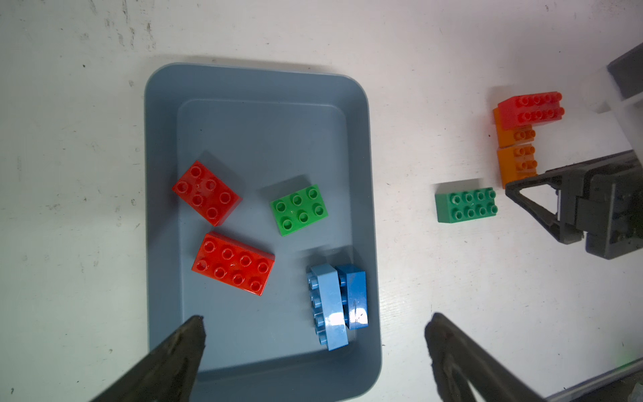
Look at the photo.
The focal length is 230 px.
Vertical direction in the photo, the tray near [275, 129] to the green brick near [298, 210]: down.
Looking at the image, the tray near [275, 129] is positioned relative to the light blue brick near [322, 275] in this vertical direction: up.
